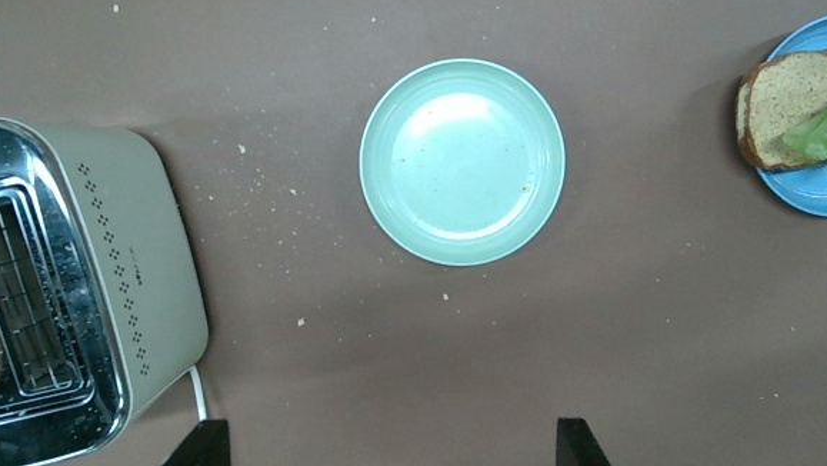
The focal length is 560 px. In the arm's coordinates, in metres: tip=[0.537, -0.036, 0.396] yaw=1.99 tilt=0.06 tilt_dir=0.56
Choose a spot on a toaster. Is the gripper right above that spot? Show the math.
Toaster: pixel (80, 260)
Where the gripper would land: (417, 224)
Error right in the picture ~ -0.231 m
Error up in the picture ~ 0.005 m (as if seen from straight overhead; perspective puts the point's pixel below the landing spot)
Picture right, in the arm's axes = (cos(yaw), sin(yaw)) = (cos(1.99), sin(1.99)) = (-0.407, 0.913)
Picture up, in the arm's axes = (-sin(yaw), cos(yaw)) = (-0.913, -0.407)
Move = error right * picture right + error up * picture up = -0.231 * (-0.407, 0.913) + 0.005 * (-0.913, -0.407) = (0.089, -0.213) m
New position = tip + move = (0.537, -0.036) + (0.089, -0.213) = (0.626, -0.249) m
Distance to move = sqrt(0.089**2 + (-0.213)**2) = 0.231 m
Lined up (within 0.02 m)? 0.231 >= 0.02, so no
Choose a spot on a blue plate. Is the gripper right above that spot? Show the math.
Blue plate: pixel (462, 156)
Where the gripper would land: (417, 224)
Error right in the picture ~ 0.046 m
Error up in the picture ~ 0.067 m
Picture right, in the arm's axes = (cos(yaw), sin(yaw)) = (cos(1.99), sin(1.99)) = (-0.407, 0.913)
Picture up, in the arm's axes = (-sin(yaw), cos(yaw)) = (-0.913, -0.407)
Move = error right * picture right + error up * picture up = 0.046 * (-0.407, 0.913) + 0.067 * (-0.913, -0.407) = (-0.080, 0.015) m
New position = tip + move = (0.537, -0.036) + (-0.080, 0.015) = (0.457, -0.021) m
Distance to move = sqrt((-0.080)**2 + 0.015**2) = 0.081 m
Lined up (within 0.02 m)? 0.081 >= 0.02, so no
